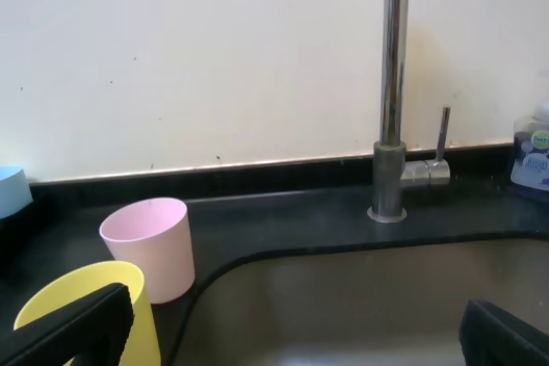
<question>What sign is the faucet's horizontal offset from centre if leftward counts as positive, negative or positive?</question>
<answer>negative</answer>
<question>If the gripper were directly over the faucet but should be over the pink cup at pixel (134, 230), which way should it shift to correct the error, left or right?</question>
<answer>left</answer>
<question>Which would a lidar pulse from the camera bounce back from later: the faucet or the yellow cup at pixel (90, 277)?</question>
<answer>the faucet</answer>
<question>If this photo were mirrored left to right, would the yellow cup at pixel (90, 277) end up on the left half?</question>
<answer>no</answer>
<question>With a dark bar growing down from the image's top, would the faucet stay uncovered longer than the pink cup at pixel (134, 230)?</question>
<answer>no</answer>
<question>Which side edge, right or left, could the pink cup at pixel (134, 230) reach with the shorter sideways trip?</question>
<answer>left</answer>
